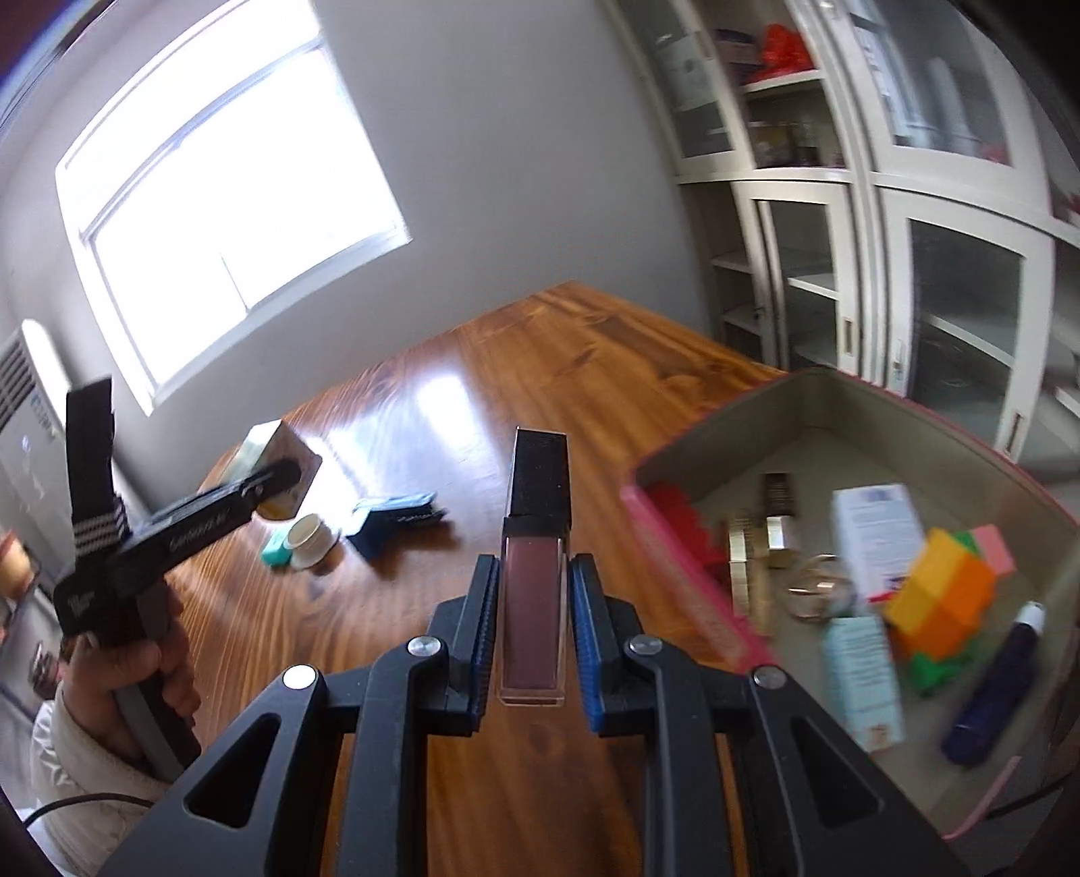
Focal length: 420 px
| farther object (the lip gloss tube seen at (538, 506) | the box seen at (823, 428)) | box |
